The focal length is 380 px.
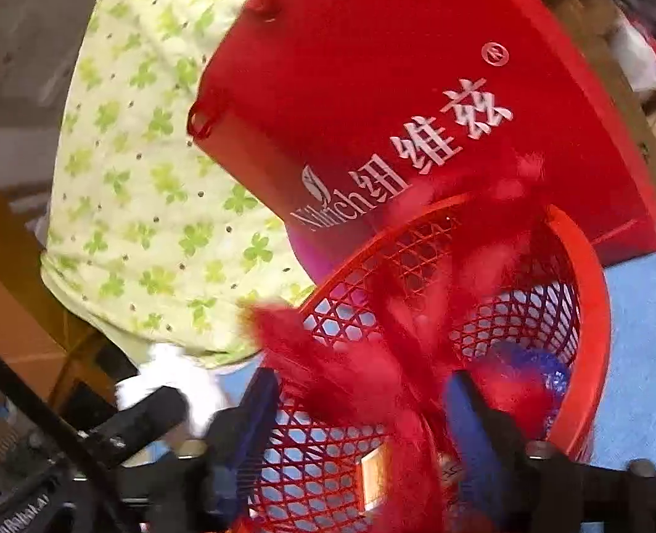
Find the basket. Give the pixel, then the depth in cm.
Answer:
(588, 334), 10.3 cm

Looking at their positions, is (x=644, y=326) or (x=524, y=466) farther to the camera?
(x=644, y=326)

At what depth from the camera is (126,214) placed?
113.4 cm

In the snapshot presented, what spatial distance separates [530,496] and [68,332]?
1.461m

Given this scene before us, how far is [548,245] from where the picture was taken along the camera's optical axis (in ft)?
0.539

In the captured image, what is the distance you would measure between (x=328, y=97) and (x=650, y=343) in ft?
0.891

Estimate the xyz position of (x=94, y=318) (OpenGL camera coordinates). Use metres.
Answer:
(-0.866, -0.183, -1.195)

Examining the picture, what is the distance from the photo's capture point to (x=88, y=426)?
3.755 feet

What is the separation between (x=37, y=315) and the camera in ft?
3.423

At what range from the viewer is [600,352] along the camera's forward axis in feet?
0.317

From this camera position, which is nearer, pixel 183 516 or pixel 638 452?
pixel 183 516

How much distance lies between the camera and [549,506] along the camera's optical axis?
0.052 meters

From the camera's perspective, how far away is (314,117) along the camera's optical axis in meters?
0.244

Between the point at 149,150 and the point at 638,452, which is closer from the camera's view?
the point at 638,452

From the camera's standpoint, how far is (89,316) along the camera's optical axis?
3.918 feet

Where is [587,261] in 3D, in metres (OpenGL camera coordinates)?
(0.102, 0.002, -0.124)

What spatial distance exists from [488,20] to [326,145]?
140 millimetres

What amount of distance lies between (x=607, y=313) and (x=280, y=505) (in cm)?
20.4

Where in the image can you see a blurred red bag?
(385,395)
